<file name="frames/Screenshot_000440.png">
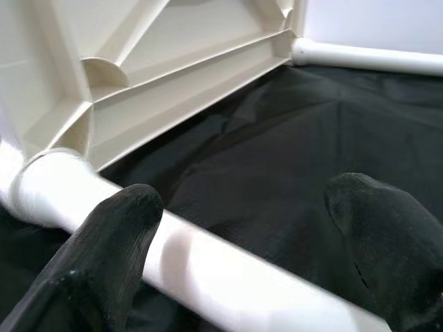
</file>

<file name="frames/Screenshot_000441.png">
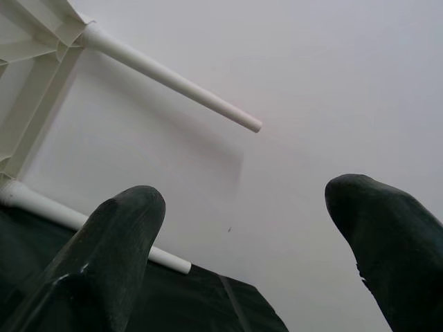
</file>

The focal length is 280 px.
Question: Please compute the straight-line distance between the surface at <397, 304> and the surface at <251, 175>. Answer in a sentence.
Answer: The real-world distance between the surface at <397, 304> and the surface at <251, 175> is approximately 53.4 centimetres.

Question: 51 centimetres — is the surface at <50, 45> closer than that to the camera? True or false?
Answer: True.

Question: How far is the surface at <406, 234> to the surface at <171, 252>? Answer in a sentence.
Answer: Measured point to point, the surface at <406, 234> and the surface at <171, 252> are 56.8 centimetres apart.

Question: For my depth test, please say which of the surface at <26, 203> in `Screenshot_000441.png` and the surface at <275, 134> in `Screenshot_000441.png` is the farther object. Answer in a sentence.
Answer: Of the surface at <26, 203> in `Screenshot_000441.png` and the surface at <275, 134> in `Screenshot_000441.png`, the camera is farther from the surface at <275, 134> in `Screenshot_000441.png`.

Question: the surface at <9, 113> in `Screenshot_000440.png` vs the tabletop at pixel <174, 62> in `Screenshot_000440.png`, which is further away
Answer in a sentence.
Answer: Between the surface at <9, 113> in `Screenshot_000440.png` and the tabletop at pixel <174, 62> in `Screenshot_000440.png`, the object deeper in the scene is the tabletop at pixel <174, 62> in `Screenshot_000440.png`.

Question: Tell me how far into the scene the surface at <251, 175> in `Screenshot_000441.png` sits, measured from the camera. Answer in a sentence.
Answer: From where the picture was taken, the surface at <251, 175> in `Screenshot_000441.png` is about 60.2 centimetres away.

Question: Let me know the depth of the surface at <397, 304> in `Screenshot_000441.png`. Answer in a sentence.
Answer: The surface at <397, 304> in `Screenshot_000441.png` is at a depth of 6.8 centimetres.

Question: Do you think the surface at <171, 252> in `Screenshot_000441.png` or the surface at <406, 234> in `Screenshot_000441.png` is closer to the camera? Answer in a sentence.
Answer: Comparing the surface at <171, 252> in `Screenshot_000441.png` and the surface at <406, 234> in `Screenshot_000441.png`, the smaller distance from the camera belongs to the surface at <406, 234> in `Screenshot_000441.png`.

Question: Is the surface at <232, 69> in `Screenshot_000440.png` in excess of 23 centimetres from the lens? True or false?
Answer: True.

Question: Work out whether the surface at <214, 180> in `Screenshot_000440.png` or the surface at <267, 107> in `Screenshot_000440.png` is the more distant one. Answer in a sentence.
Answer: Of the pair the surface at <214, 180> in `Screenshot_000440.png` and the surface at <267, 107> in `Screenshot_000440.png`, the one farther out is the surface at <267, 107> in `Screenshot_000440.png`.

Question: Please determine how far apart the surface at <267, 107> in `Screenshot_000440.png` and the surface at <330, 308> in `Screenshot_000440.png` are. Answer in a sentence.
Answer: The straight-line distance between the surface at <267, 107> in `Screenshot_000440.png` and the surface at <330, 308> in `Screenshot_000440.png` is 25.4 centimetres.

